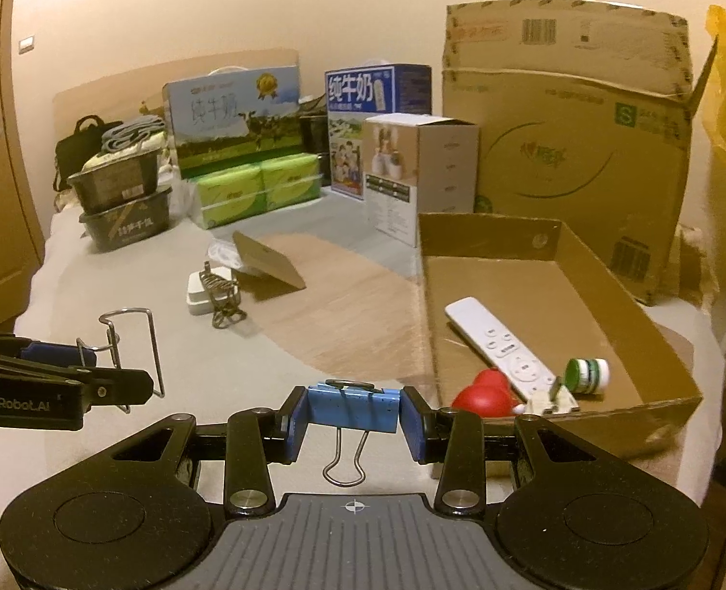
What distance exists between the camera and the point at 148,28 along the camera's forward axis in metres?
1.15

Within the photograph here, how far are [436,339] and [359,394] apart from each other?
23.2cm

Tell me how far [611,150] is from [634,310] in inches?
8.54

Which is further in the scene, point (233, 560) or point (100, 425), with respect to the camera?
point (100, 425)

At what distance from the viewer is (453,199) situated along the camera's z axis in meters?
0.53

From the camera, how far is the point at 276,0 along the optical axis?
1.47 meters

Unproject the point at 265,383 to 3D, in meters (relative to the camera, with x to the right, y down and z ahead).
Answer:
(-0.084, 0.077, 0.300)

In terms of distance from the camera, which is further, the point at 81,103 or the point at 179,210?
the point at 81,103

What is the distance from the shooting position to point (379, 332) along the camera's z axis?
359 mm

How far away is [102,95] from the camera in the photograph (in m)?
1.13

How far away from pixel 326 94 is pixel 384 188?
1.063ft

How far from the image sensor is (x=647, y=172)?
32.2cm

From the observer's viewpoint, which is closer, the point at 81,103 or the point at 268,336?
the point at 268,336

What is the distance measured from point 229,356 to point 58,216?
1.13 metres

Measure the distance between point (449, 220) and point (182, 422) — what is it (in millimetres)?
433

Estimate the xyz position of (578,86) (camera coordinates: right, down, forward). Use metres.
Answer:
(0.279, -0.270, 0.348)

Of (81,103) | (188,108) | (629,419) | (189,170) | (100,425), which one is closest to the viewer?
(629,419)

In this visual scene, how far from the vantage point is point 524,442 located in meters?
0.07

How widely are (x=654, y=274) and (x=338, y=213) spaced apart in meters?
0.53

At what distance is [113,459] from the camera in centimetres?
5.8

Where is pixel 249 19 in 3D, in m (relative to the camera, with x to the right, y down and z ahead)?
(-0.586, -1.478, 1.447)

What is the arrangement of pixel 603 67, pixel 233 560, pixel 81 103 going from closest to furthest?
pixel 233 560 < pixel 603 67 < pixel 81 103

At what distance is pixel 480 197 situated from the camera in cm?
55.7
